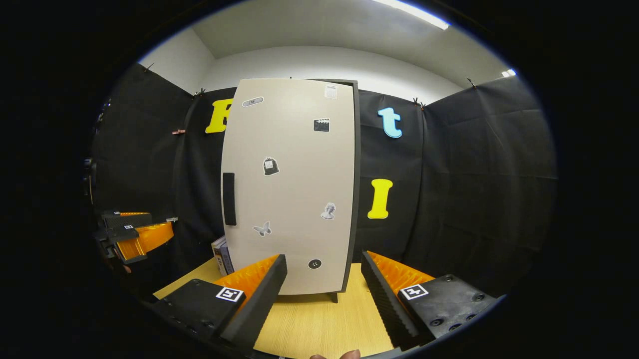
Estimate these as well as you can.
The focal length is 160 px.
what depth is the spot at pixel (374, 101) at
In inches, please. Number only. 41.2
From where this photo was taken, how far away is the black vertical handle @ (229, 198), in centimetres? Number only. 35.5
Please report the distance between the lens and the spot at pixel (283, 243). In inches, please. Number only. 16.0
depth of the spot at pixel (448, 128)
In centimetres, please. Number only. 77.4
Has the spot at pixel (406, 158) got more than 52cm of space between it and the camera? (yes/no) Yes
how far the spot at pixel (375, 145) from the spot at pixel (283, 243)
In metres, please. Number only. 0.956
